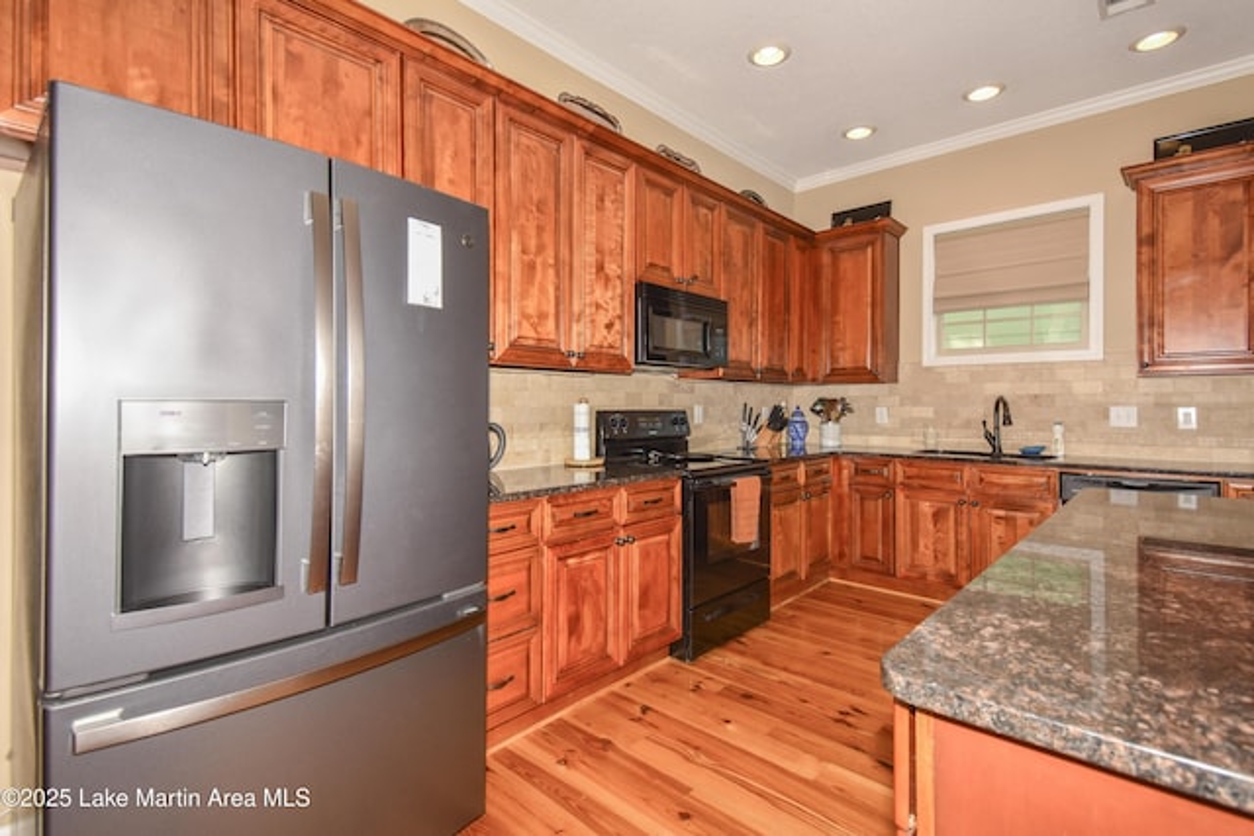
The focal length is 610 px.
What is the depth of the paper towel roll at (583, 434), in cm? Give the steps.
Endpoints: (582, 399), (582, 463)
Actual size ≈ 31.3 cm
Apparent size = 463 - 399 = 64 px
Depth = focal length * actual size / apparent size = 610 * 31.3 / 64 = 298.3 cm
